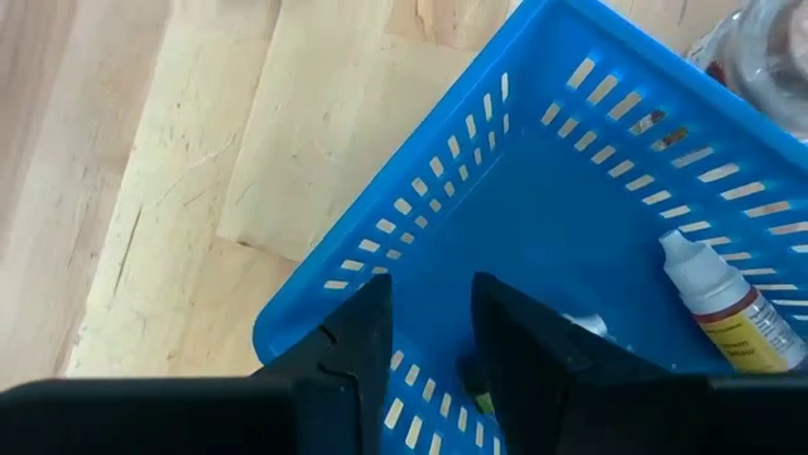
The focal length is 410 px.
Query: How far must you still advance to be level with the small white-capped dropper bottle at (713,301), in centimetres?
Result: About 1.1cm.
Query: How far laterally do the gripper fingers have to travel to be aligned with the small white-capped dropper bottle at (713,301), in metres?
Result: Estimate: 0.083m right.
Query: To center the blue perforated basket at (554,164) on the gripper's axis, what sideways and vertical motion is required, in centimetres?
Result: Shift 4.3cm right and 2.6cm up.
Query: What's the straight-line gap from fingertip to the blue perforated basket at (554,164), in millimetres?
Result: 68mm from the fingertips.
